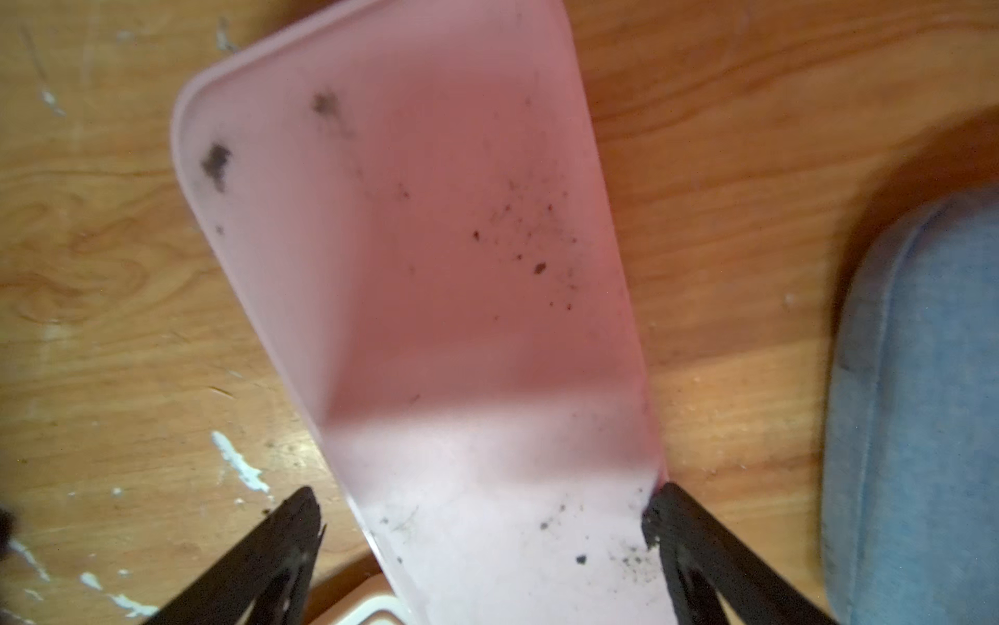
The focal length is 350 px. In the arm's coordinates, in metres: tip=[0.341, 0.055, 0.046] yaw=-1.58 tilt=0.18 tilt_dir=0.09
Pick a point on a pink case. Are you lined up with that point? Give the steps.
Pink case: pixel (310, 124)
Where the gripper would land: (483, 496)
Error right in the image ≈ -0.036 m
Error up in the image ≈ 0.088 m
Image right, in the arm's axes = (cos(yaw), sin(yaw)) = (cos(-1.58), sin(-1.58)) = (-0.009, -1.000)
Image up, in the arm's axes = (-sin(yaw), cos(yaw)) = (1.000, -0.009)
Move = error right × image right + error up × image up = -0.036 × (-0.009, -1.000) + 0.088 × (1.000, -0.009) = (0.088, 0.035) m
New position = tip + move = (0.341, 0.055) + (0.088, 0.035) = (0.429, 0.090) m
Length of the move = √(0.088² + 0.035²) = 0.095 m
Lined up (within 0.02 m)? 0.095 ≥ 0.02, so no
